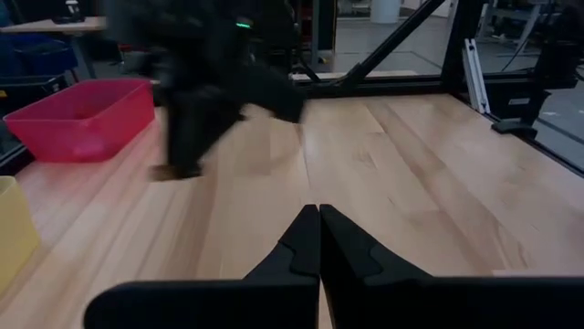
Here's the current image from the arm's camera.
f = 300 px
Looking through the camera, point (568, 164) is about 385 mm away.
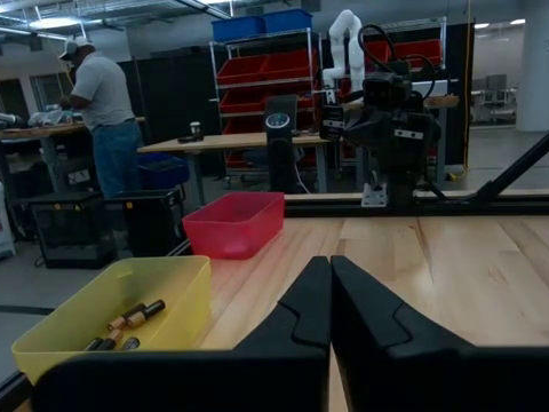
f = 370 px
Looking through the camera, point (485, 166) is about 3666 mm away.
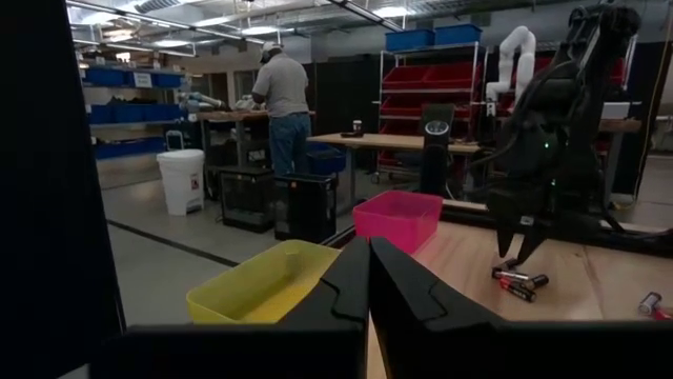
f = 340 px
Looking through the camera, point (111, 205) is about 3734 mm away.
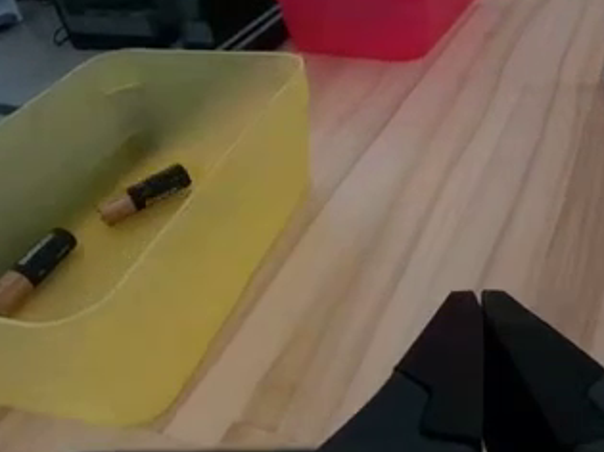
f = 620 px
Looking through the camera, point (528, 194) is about 300 mm away.
